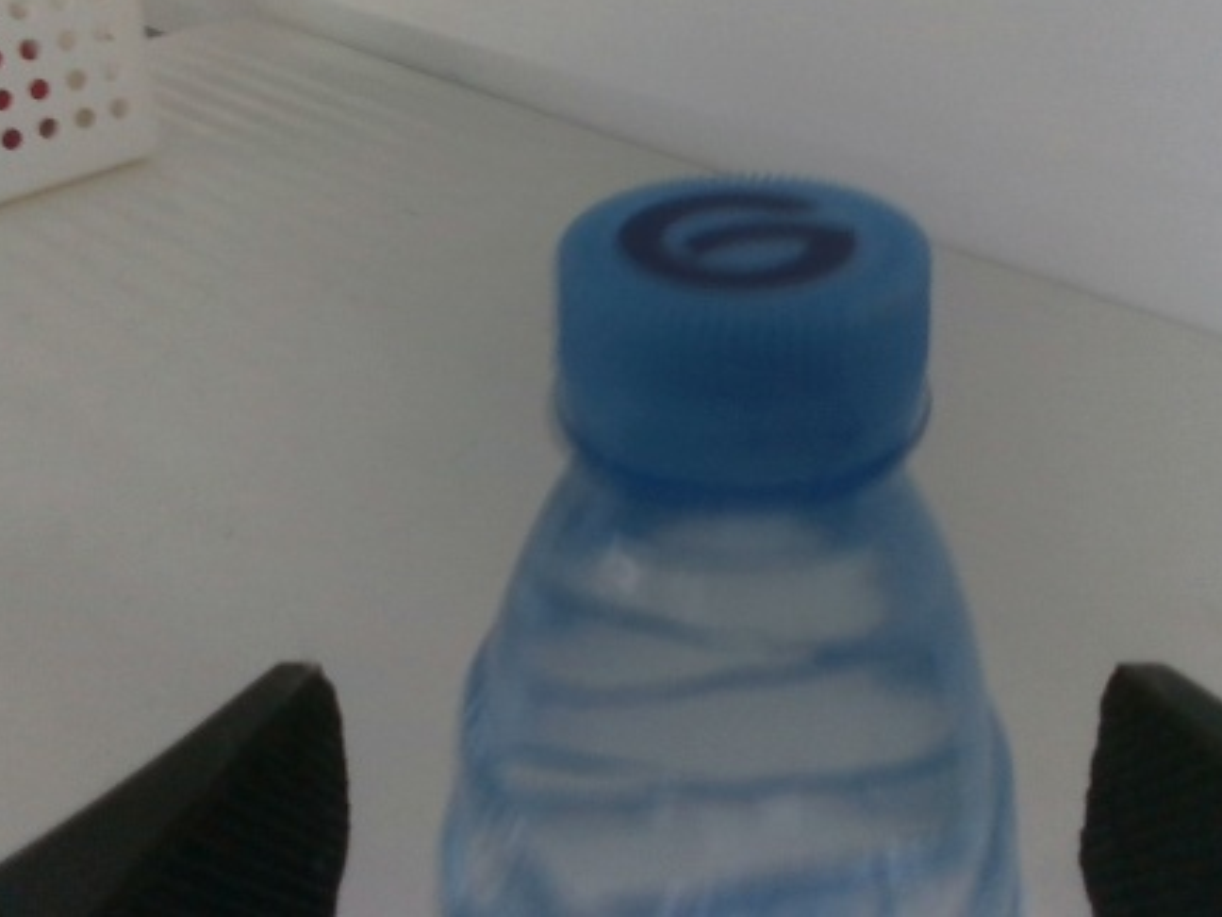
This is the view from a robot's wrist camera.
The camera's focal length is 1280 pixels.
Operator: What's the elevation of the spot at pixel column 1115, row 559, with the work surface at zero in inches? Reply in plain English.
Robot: It's 0.0 in up.
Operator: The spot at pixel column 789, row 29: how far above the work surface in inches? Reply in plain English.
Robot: It's 2.6 in up.
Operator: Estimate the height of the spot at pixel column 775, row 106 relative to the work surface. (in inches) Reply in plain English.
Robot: It's 1.3 in up.
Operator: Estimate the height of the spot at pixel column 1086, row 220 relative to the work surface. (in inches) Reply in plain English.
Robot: Its height is 1.0 in.
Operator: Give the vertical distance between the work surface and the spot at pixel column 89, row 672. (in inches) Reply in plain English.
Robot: Its height is 0.0 in.
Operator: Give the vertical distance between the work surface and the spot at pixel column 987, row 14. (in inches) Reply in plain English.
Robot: Its height is 3.5 in.
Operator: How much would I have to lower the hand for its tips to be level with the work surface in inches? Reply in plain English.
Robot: I'd estimate 4.8 in.
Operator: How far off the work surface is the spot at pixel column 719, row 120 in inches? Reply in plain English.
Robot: It's 0.7 in up.
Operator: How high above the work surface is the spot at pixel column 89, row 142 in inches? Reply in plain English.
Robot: It's 0.8 in up.
